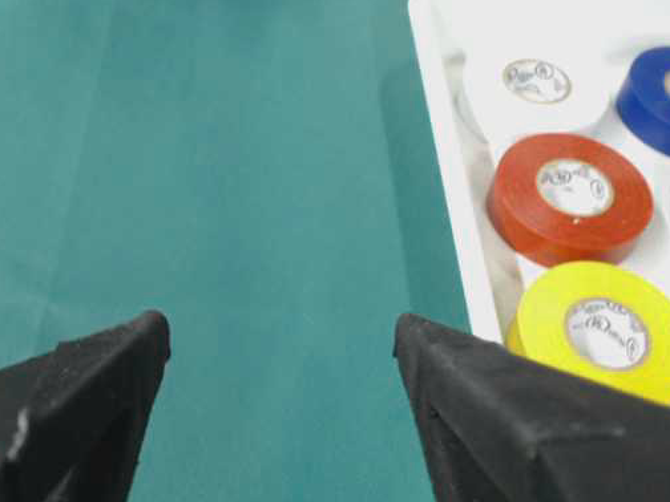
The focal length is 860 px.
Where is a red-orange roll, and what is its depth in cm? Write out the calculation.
Position in the image: (566, 199)
Edges: (497, 167), (637, 237)
Span in pixels = √((637 - 497)² + (237 - 167)²) = 157 px
Actual span ≈ 7.0 cm
Depth = focal length × actual span / span in pixels = 860 × 7.0 / 157 = 38.3 cm
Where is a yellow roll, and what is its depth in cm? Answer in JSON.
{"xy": [593, 322], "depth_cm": 37.7}
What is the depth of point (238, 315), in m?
0.369
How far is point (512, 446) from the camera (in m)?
0.100
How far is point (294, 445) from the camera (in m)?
0.335
